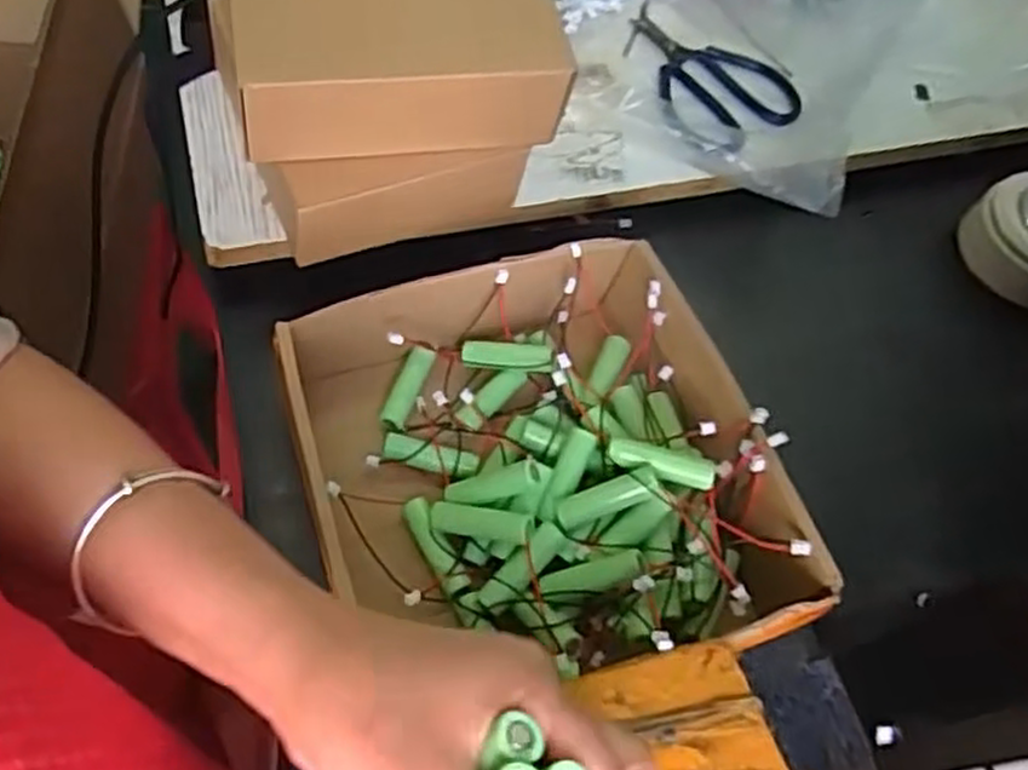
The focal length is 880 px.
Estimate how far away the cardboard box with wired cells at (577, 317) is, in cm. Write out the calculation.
Endpoints: (275, 328), (840, 594)
Real span ≈ 30.3 cm
Apparent span = sqrt((840 - 275)^2 + (594 - 328)^2) = 624 px
Depth = focal length * real span / apparent span = 880 * 30.3 / 624 = 42.7 cm
